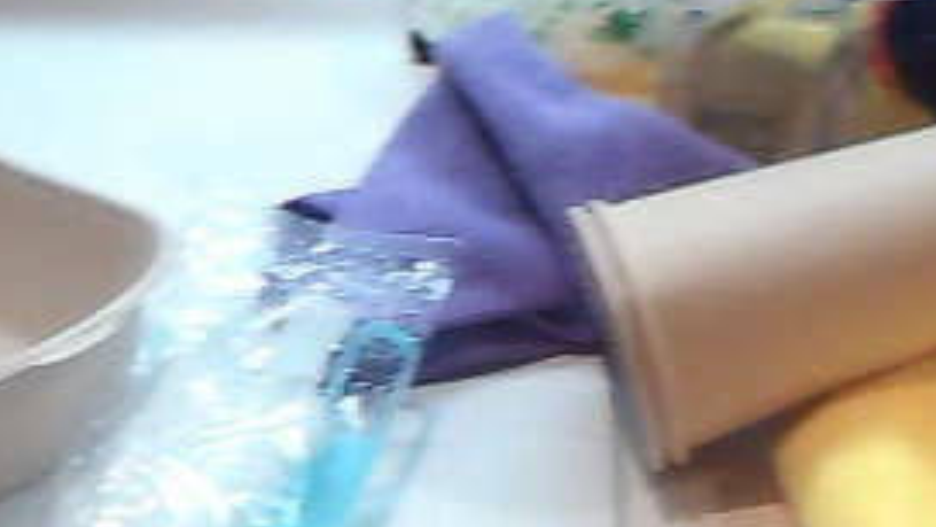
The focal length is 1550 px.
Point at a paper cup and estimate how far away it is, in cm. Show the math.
Location: (758, 291)
Endpoints: (777, 165), (834, 385)
Span in pixels = sqrt((834 - 777)^2 + (385 - 165)^2) = 227 px
True span: about 5.6 cm
Depth = focal length * true span / span in pixels = 1550 * 5.6 / 227 = 38.2 cm
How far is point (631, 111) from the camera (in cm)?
47.0
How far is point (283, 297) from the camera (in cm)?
41.8
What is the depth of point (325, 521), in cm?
36.4
